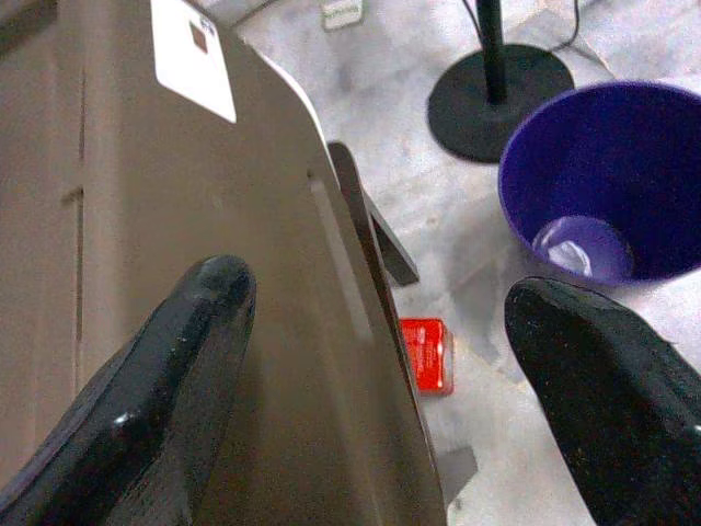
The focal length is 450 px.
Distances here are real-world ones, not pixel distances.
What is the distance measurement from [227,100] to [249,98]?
28mm

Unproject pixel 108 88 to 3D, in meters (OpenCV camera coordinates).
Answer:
(-0.109, -0.077, 0.199)

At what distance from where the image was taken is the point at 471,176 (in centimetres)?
88.1

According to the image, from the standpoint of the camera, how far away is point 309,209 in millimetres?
288

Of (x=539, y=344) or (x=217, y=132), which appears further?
(x=217, y=132)

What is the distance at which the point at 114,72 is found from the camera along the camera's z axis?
205mm

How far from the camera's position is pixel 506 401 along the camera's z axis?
0.733 metres

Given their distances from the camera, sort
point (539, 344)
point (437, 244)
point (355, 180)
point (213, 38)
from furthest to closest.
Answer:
point (437, 244) → point (355, 180) → point (213, 38) → point (539, 344)

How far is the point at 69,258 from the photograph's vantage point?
0.529ft

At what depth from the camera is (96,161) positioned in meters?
0.179

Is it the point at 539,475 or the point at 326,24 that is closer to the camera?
the point at 539,475

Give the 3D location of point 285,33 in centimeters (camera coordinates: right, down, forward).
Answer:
(-18.0, -59.9, 117.7)

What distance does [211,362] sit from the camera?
0.073m

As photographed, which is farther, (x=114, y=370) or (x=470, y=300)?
(x=470, y=300)

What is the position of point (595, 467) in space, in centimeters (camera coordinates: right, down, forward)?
(3.9, 3.3, 7.2)

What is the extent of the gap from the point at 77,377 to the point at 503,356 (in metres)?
0.715

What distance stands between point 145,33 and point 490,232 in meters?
0.703

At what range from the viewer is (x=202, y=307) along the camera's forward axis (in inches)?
2.89

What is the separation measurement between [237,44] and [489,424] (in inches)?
26.19

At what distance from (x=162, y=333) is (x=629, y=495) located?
0.236ft

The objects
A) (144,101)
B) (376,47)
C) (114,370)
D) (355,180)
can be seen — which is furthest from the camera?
(376,47)

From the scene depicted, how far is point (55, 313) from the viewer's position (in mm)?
157

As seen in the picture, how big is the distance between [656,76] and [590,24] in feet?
0.578
